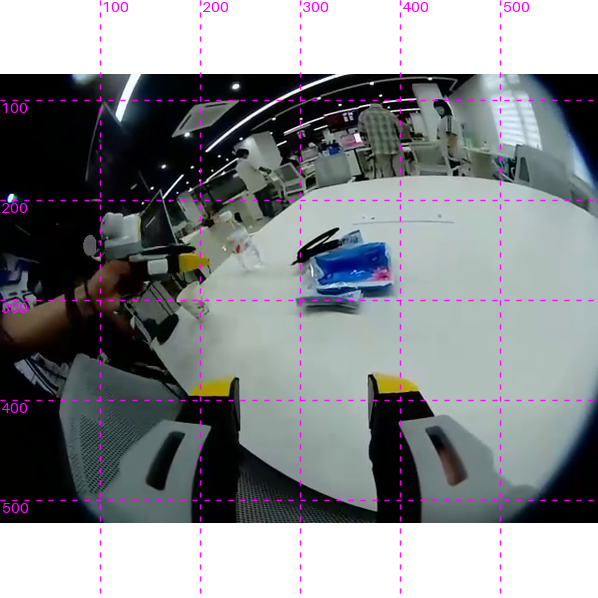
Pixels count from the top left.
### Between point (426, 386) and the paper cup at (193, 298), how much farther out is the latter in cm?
24.8 cm.

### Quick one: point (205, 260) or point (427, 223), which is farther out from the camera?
Point (427, 223).

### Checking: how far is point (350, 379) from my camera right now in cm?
21.4 cm.

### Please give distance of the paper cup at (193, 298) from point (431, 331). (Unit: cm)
46.7 cm.

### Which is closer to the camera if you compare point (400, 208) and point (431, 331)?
Point (431, 331).

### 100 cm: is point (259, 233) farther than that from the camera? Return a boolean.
False

